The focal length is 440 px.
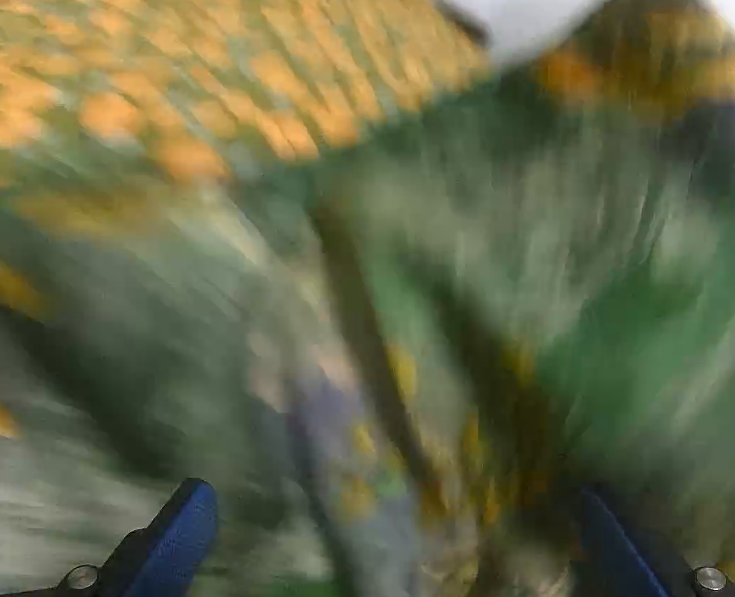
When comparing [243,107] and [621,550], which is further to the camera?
[243,107]

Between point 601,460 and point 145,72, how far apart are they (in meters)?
0.42

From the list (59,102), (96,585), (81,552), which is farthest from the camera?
(59,102)

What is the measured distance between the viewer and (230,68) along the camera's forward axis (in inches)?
14.80

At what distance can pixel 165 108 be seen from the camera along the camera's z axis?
0.972 ft

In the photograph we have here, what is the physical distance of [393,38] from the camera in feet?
2.26

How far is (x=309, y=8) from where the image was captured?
1.970 ft

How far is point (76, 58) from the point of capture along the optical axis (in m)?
0.29

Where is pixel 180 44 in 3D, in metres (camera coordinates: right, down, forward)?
(-0.192, -0.267, 0.371)

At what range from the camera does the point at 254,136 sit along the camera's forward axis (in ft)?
1.06

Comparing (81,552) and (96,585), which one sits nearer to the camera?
(96,585)

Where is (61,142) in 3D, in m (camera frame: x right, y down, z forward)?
(-0.205, -0.113, 0.231)

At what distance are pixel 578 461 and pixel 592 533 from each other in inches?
1.00

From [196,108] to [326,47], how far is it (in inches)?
10.86

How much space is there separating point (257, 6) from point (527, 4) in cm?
171.4

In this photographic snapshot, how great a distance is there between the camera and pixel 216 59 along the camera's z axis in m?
0.38

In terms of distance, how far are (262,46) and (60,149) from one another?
291 millimetres

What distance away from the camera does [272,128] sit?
34.3 centimetres

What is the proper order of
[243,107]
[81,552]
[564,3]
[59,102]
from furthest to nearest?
1. [564,3]
2. [243,107]
3. [59,102]
4. [81,552]

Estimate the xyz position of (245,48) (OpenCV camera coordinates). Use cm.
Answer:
(-13.6, -27.9, 41.8)

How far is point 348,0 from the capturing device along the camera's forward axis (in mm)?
751

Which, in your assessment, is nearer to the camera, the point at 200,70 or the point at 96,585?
the point at 96,585

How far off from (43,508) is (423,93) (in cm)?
59.2
